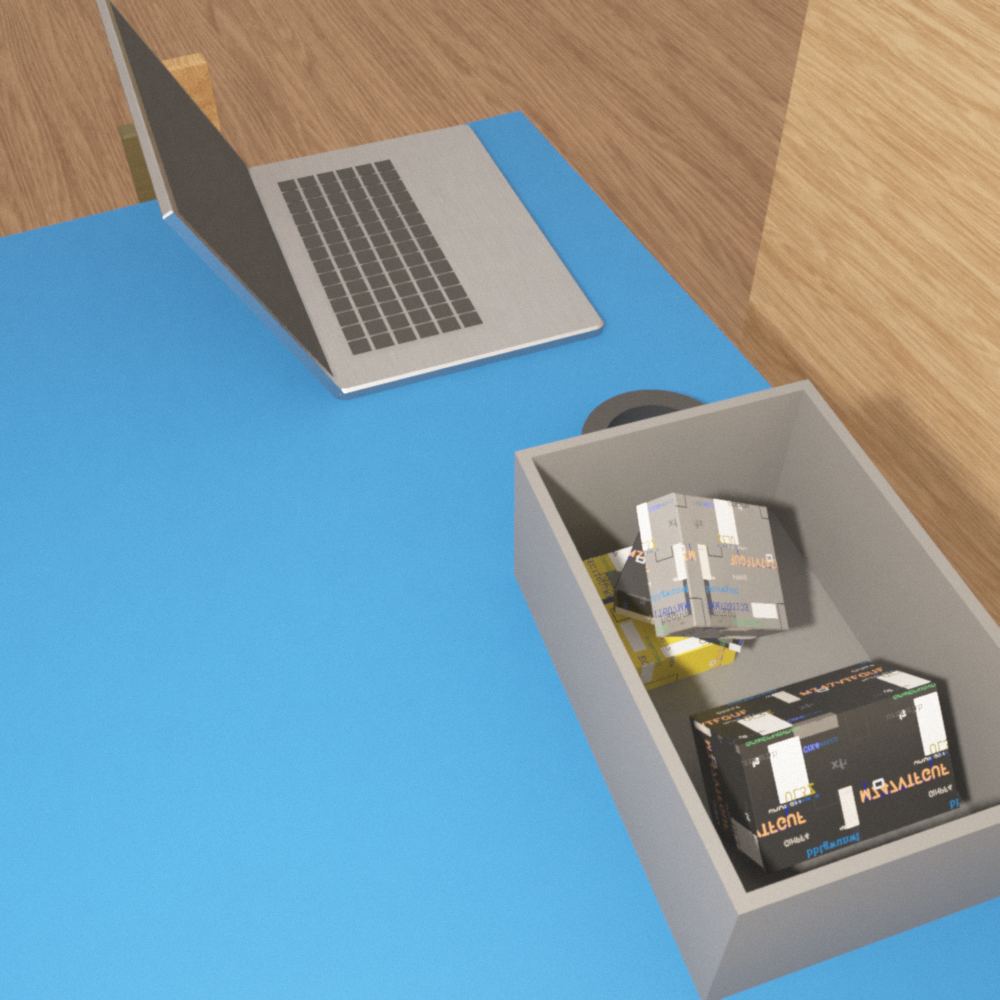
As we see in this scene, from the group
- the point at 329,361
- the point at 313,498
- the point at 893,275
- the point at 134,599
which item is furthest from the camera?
the point at 893,275

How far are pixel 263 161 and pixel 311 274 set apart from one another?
183.6 cm

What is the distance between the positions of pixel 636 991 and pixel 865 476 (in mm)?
320

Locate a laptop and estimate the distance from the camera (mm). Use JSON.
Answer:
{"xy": [357, 241], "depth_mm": 1014}

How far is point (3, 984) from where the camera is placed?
1.969 feet

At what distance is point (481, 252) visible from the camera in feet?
3.293

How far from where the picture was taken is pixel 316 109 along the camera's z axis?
283.0 centimetres

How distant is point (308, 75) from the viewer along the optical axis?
294.3cm

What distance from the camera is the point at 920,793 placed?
60.5cm

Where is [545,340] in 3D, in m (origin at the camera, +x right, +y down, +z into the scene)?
(0.037, -0.130, 0.926)

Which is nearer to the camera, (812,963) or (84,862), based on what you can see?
(812,963)

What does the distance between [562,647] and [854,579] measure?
19.3 centimetres

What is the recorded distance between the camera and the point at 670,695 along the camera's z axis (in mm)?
712

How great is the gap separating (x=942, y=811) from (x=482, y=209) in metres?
0.666

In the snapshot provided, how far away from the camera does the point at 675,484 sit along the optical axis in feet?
2.475

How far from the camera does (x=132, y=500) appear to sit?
2.713 feet

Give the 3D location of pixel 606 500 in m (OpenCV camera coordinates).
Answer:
(0.069, 0.000, 0.743)
